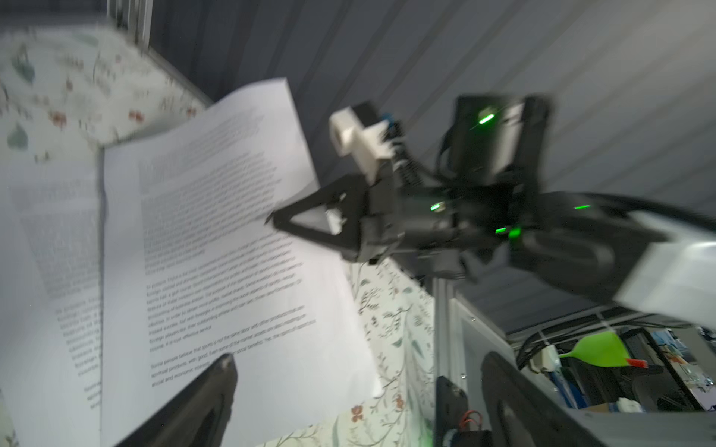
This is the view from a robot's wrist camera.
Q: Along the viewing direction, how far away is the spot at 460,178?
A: around 0.212 metres
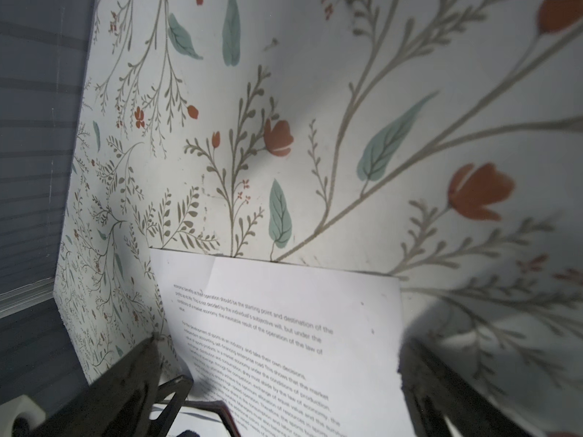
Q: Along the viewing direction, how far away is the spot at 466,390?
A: around 0.071 metres
